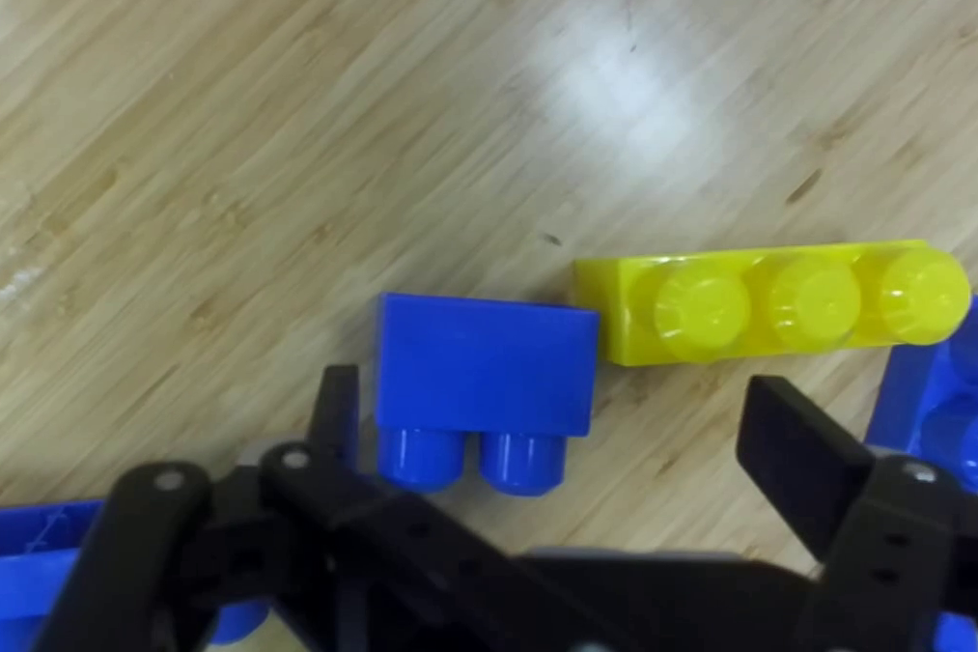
Operator: Assuming the lens faces south, is the three-stud yellow brick located at [775, 292] west or east of the squarish blue block located at [489, 369]?
Robot: west
Operator: If a marble started at the three-stud yellow brick located at [775, 292] and rolled straight toward the right edge of the photo, would it cross the photo's centre line?
Robot: no
